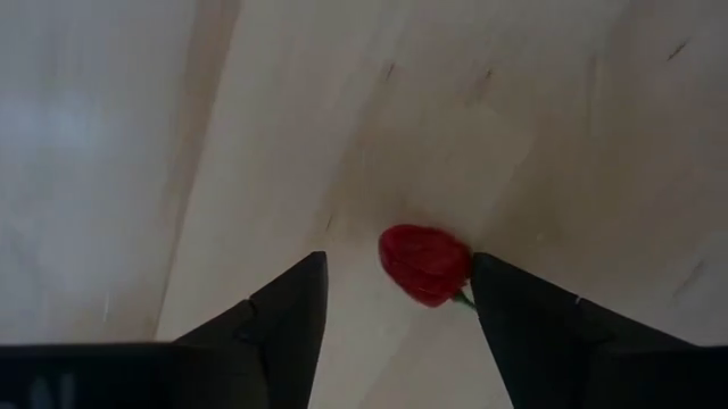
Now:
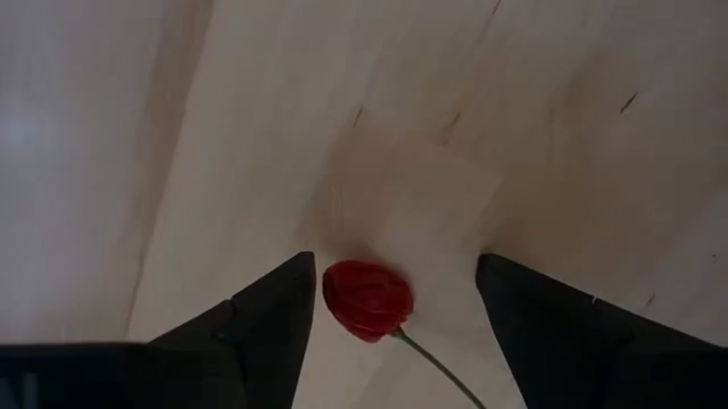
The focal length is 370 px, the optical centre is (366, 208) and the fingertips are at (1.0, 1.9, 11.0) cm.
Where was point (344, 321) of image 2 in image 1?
[402, 284]
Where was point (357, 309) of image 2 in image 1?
[415, 272]
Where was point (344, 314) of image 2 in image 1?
[401, 277]
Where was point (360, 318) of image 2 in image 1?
[418, 281]
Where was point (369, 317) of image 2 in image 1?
[427, 280]
